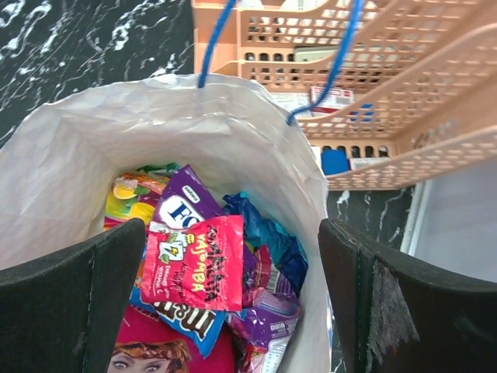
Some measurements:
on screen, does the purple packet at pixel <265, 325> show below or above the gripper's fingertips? The purple packet at pixel <265, 325> appears below the gripper's fingertips in the image.
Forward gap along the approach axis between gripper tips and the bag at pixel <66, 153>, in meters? That'd be 0.096 m.
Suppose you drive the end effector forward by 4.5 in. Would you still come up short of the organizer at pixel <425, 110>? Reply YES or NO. YES
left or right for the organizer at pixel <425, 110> That's right.
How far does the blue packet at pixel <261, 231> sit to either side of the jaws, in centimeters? 2.4 cm to the right.
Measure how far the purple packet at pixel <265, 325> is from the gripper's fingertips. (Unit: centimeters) The fingertips are 15.5 cm from the purple packet at pixel <265, 325>.
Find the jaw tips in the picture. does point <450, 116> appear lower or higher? Point <450, 116> is higher in the picture.
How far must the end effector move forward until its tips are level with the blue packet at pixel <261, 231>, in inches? Estimated 4.2 in.
